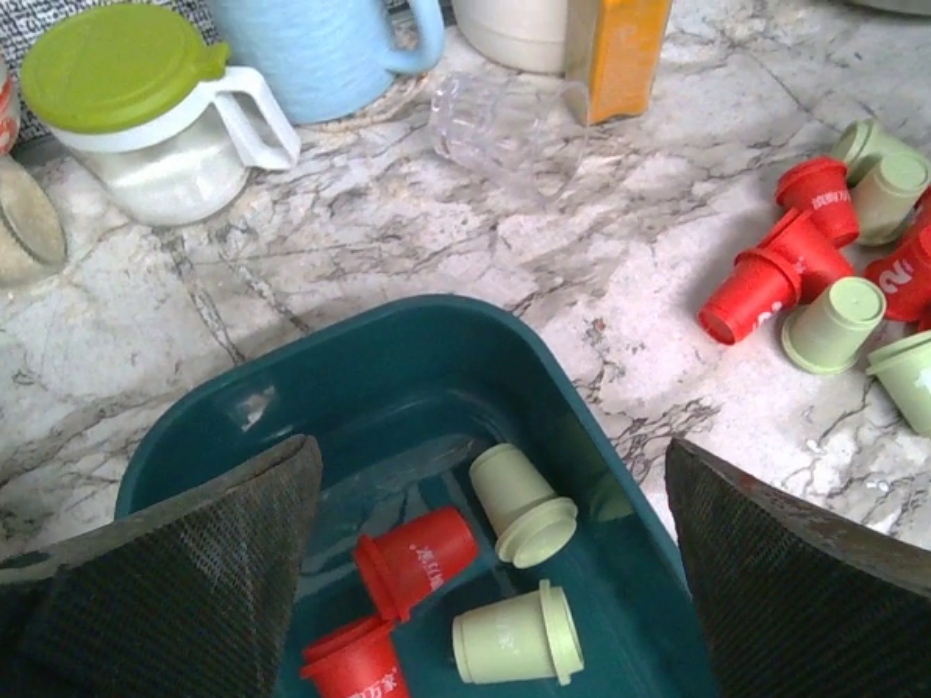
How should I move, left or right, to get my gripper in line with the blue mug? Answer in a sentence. Aligning the TCP with the blue mug requires a shift to the left.
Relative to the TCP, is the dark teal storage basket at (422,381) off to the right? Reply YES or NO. NO
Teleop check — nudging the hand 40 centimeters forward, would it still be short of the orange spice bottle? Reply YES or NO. NO
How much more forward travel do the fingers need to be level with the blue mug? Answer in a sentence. Projected onto the approach axis, the distance from the fingertips to the blue mug comes to 27 centimeters.
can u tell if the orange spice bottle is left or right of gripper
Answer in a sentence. Relative to my fingers, the orange spice bottle is on my right.
